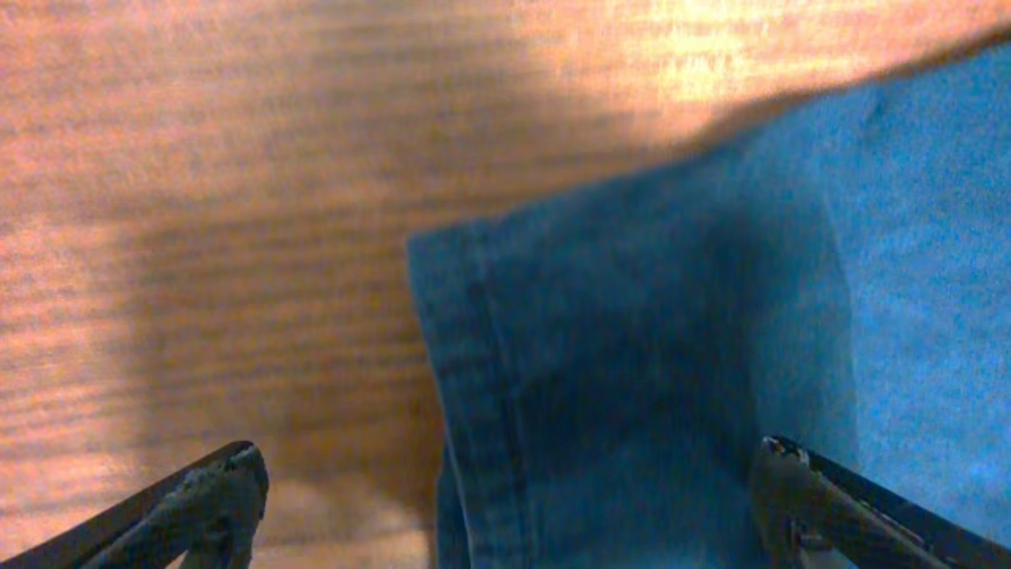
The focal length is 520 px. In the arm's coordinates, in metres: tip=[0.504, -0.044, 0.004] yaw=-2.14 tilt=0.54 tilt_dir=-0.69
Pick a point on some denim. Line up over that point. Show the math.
Denim: pixel (749, 293)
Going straight down, the gripper lands at: (502, 455)
Gap right in the image ≈ 0.051 m
Gap up in the image ≈ 0.033 m
Image right, in the arm's axes = (cos(yaw), sin(yaw)) = (cos(-2.14), sin(-2.14)) = (-0.539, -0.842)
Image up, in the arm's axes = (-sin(yaw), cos(yaw)) = (0.842, -0.539)
Move = gap right · image right + gap up · image up = 0.051 · (-0.539, -0.842) + 0.033 · (0.842, -0.539) = (0.000, -0.061) m
New position = tip + move = (0.504, -0.044) + (0.000, -0.061) = (0.504, -0.105) m
Distance to move = √(0.000² + (-0.061)²) = 0.061 m
Lined up already (within 0.02 m)? 0.061 ≥ 0.02, so no
